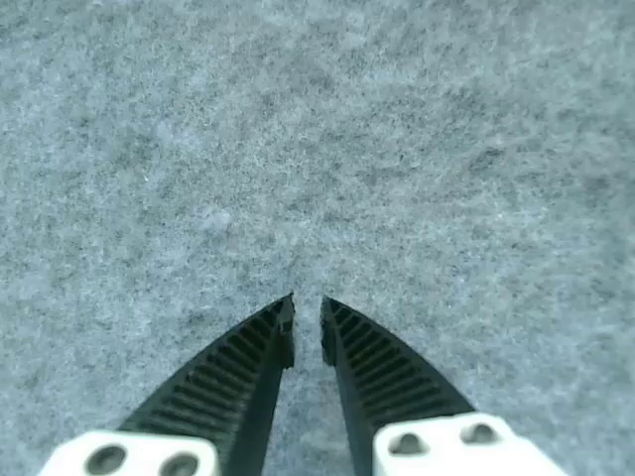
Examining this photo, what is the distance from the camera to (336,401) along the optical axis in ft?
0.440

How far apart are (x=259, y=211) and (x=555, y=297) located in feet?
0.290

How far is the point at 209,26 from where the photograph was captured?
15.1 cm

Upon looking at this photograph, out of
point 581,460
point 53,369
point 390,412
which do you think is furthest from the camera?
point 53,369

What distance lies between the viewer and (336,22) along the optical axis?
14.0 centimetres

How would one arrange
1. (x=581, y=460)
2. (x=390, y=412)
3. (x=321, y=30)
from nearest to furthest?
(x=390, y=412)
(x=581, y=460)
(x=321, y=30)

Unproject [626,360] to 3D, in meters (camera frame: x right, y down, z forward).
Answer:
(0.079, 0.031, 0.115)

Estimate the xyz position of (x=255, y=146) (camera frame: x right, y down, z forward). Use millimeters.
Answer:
(-20, -30, 145)

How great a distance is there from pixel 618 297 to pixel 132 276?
14.6 centimetres

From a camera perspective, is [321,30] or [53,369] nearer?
[321,30]

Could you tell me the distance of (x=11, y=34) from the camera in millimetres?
174

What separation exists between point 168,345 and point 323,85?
0.323 feet

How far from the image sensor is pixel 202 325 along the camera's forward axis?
5.76 inches

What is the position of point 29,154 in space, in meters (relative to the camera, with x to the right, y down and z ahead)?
(-0.108, -0.031, 0.169)

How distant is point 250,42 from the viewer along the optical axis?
5.78 inches

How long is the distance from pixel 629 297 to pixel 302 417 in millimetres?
96

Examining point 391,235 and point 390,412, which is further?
point 391,235

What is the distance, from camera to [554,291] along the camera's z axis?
4.72 inches

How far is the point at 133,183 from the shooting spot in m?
0.156

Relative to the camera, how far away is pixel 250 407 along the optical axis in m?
0.088

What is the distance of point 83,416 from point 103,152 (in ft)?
0.305

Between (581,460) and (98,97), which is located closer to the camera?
(581,460)

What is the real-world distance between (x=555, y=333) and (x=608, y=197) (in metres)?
0.038
